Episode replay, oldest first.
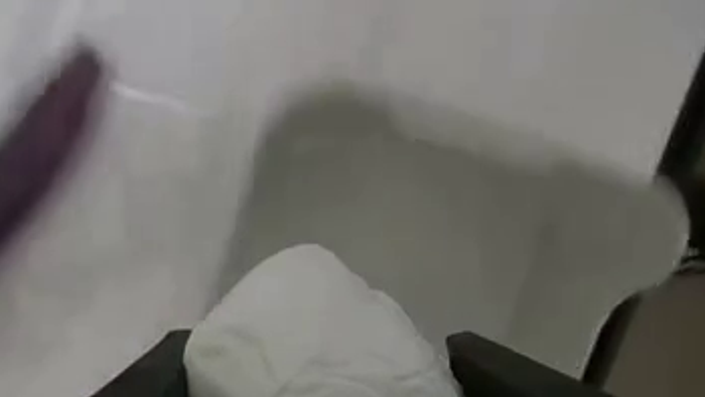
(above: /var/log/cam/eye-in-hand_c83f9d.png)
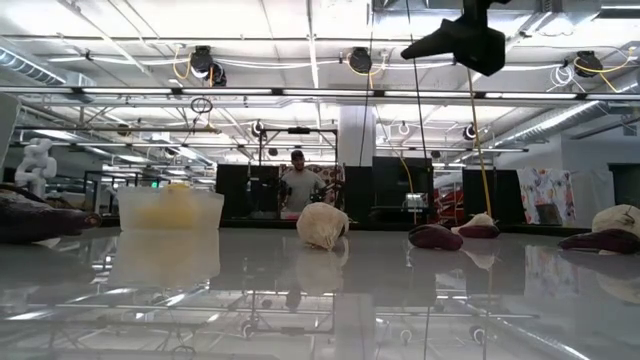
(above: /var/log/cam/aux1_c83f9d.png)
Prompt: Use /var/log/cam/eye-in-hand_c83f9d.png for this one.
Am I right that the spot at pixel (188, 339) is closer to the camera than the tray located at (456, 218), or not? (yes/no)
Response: yes

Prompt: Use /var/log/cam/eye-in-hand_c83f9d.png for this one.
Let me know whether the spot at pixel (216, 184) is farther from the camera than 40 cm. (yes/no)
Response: no

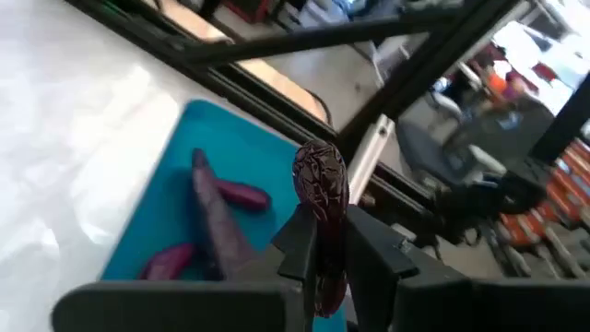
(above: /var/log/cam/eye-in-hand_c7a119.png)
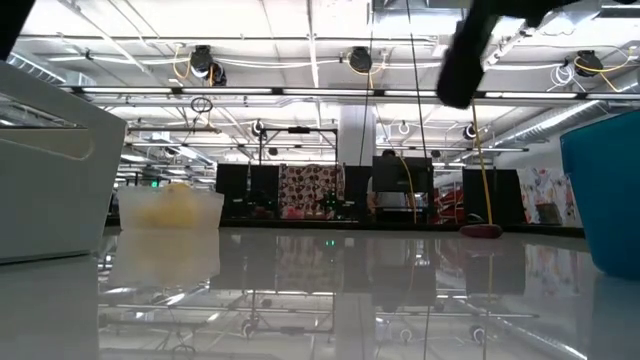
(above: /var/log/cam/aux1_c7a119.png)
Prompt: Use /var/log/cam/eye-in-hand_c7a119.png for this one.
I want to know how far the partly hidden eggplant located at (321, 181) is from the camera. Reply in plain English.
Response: The distance between the lens and the partly hidden eggplant located at (321, 181) is 9.8 cm.

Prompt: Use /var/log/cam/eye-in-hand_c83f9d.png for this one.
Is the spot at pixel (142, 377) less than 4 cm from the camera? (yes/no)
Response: no

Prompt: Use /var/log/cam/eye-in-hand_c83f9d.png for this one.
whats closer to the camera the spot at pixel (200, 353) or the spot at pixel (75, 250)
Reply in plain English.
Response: The nearer to the camera, of the spot at pixel (200, 353) and the spot at pixel (75, 250), is the spot at pixel (200, 353).

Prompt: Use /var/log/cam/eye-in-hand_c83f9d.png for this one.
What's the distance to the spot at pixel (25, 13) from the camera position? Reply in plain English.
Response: Seen from the camera, the spot at pixel (25, 13) lies at a depth of 25.0 cm.

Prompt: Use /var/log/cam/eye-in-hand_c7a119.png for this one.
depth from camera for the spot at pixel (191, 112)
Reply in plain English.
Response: The spot at pixel (191, 112) is at a depth of 32.1 cm.

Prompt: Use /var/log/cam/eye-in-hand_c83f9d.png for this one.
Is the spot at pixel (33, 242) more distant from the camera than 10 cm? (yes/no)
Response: yes

